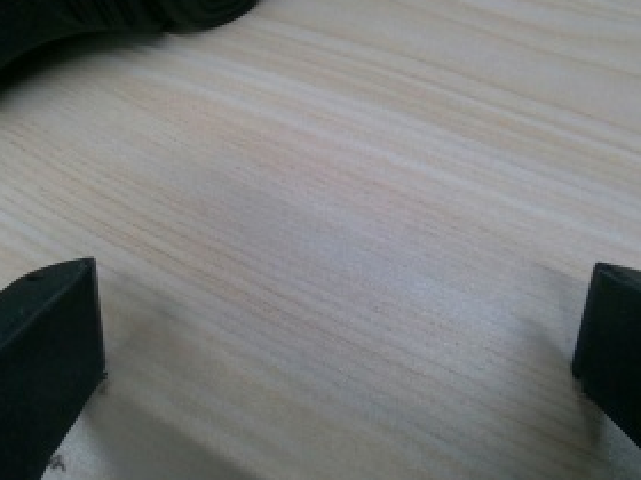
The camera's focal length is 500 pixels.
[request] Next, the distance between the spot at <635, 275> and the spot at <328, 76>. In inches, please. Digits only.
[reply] 3.4
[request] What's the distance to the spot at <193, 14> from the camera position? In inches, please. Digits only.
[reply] 5.2
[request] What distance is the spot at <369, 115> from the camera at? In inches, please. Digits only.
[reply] 5.0
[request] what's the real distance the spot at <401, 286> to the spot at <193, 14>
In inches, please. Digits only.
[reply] 3.6
